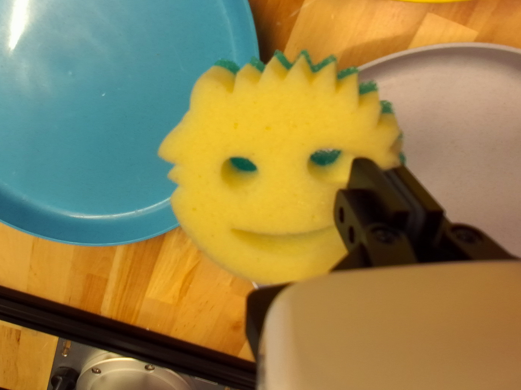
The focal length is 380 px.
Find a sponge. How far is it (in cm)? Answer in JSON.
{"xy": [284, 118], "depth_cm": 14.2}
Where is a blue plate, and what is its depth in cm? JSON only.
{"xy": [33, 88], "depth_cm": 26.5}
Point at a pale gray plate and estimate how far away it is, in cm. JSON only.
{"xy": [477, 94], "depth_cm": 24.4}
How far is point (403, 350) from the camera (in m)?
0.063
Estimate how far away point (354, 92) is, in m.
0.136
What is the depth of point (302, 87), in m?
0.137
